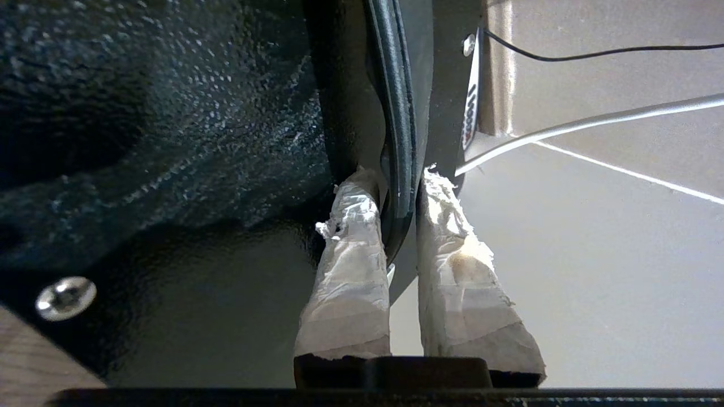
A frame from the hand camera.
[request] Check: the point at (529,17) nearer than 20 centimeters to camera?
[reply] no
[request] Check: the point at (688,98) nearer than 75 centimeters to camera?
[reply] yes
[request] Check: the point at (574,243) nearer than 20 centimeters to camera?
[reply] no
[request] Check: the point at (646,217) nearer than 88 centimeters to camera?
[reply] yes
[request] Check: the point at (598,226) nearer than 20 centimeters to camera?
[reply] no
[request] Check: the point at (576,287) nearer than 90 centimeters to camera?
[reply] yes
